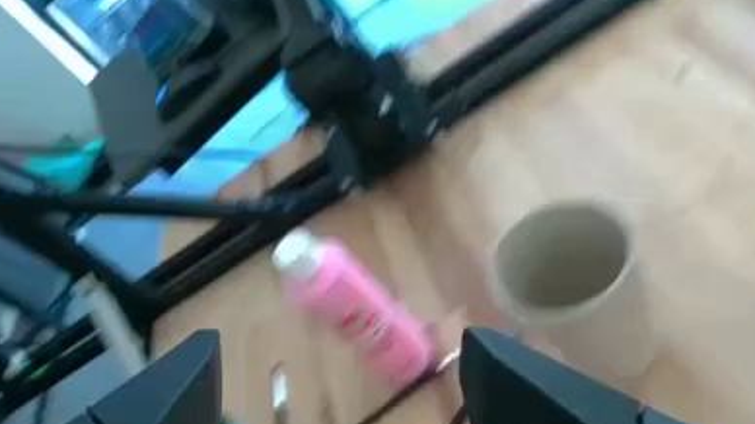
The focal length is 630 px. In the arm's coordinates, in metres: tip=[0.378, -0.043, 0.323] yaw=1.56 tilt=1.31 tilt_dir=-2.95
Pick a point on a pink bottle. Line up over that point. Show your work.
Pink bottle: at (333, 288)
Where the gripper would land: below the picture
Error right in the picture: about -0.116 m
Error up in the picture: about 0.242 m
Picture right, in the arm's axes = (cos(yaw), sin(yaw)) = (cos(1.56), sin(1.56)) = (0.011, 1.000)
Picture up, in the arm's axes = (-sin(yaw), cos(yaw)) = (-1.000, 0.011)
Move = error right * picture right + error up * picture up = -0.116 * (0.011, 1.000) + 0.242 * (-1.000, 0.011) = (-0.243, -0.113) m
Target = tip + move = (0.378, -0.043) + (-0.243, -0.113) = (0.135, -0.156) m
Length of the move = sqrt((-0.243)^2 + (-0.113)^2) = 0.268 m
Lined up before moving (within 0.02 m)? 0.268 >= 0.02, so no
